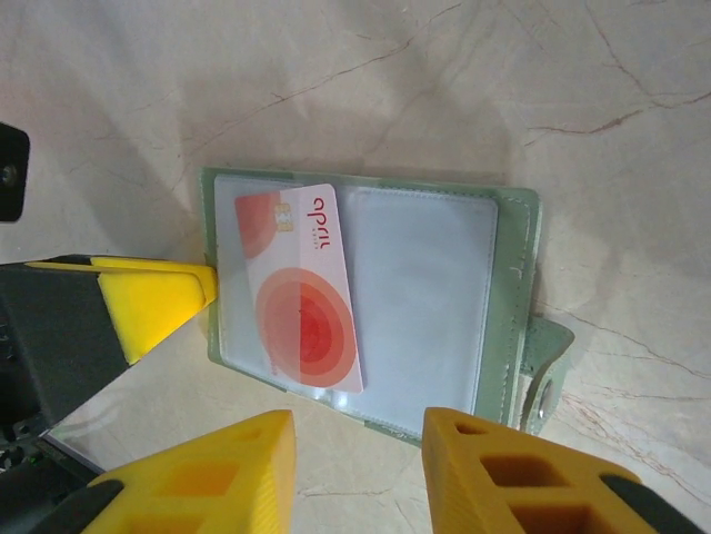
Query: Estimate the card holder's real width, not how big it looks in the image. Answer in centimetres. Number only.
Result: 10.0
